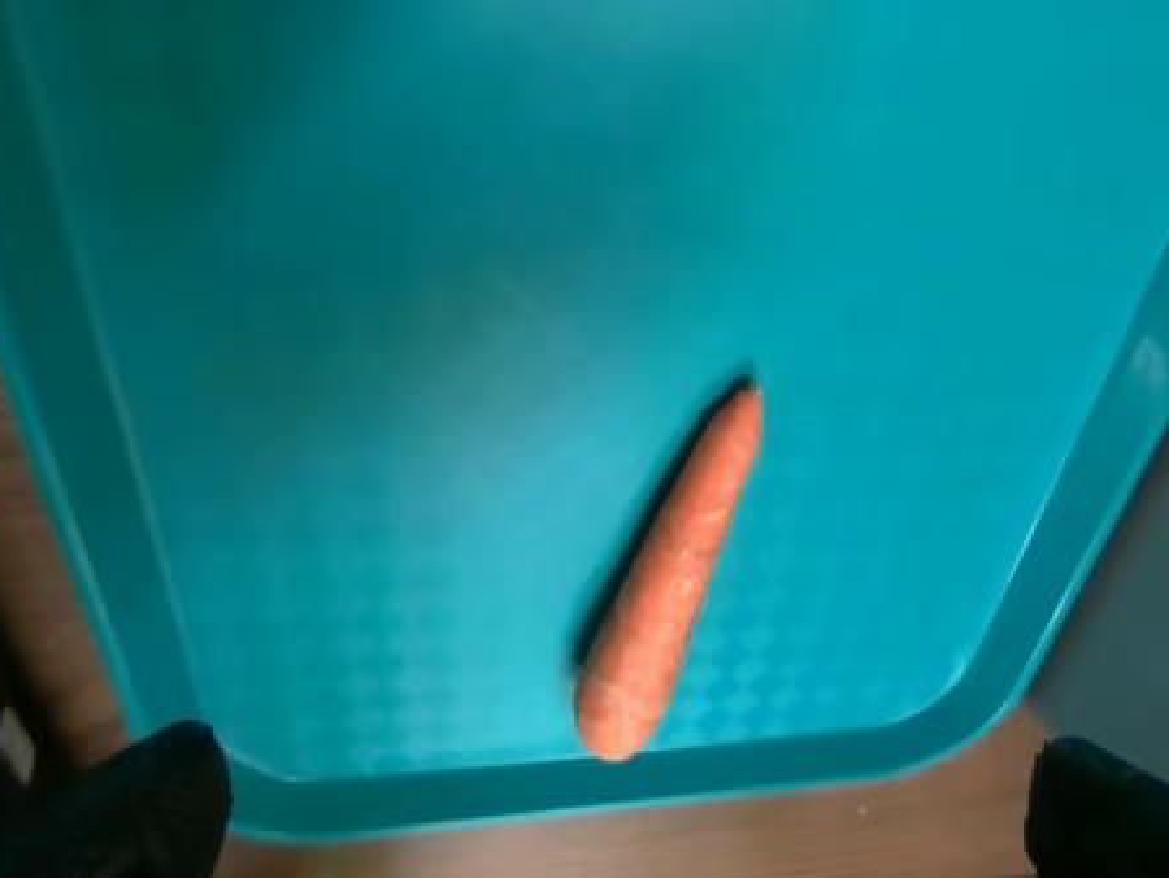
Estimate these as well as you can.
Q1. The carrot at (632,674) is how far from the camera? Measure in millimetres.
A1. The camera is 252 mm from the carrot at (632,674).

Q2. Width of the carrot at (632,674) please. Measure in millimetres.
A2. About 21 mm across.

